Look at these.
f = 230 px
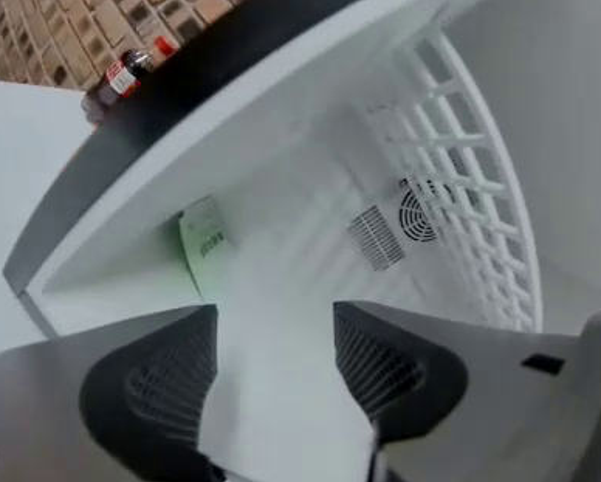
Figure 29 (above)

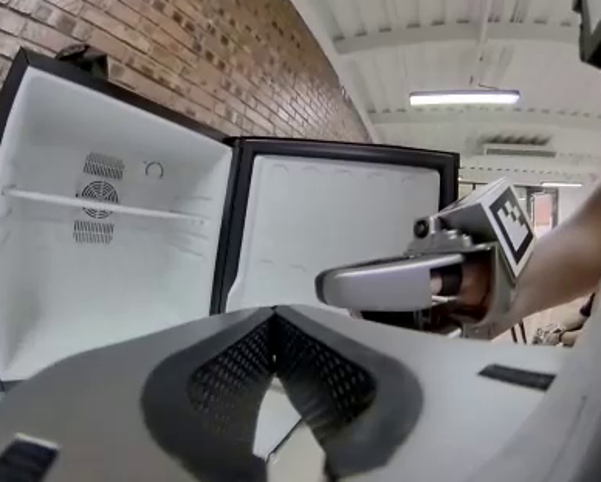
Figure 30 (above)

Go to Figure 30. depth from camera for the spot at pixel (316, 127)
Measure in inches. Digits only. 64.9
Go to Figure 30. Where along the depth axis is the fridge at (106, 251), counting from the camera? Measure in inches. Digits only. 17.3
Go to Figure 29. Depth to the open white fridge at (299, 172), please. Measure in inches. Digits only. 10.9
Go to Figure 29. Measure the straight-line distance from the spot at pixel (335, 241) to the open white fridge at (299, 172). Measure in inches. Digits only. 3.9
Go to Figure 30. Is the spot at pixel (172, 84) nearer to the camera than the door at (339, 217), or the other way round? door at (339, 217)
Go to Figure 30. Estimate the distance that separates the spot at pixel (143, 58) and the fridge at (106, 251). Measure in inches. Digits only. 24.0
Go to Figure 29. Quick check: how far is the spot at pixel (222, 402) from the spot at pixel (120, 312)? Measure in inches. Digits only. 5.5
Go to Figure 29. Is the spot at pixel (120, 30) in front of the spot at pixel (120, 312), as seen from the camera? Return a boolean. false
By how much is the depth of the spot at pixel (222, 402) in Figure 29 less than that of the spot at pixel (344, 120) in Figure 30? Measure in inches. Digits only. 76.9
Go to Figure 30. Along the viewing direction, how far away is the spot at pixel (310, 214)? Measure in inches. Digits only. 15.8
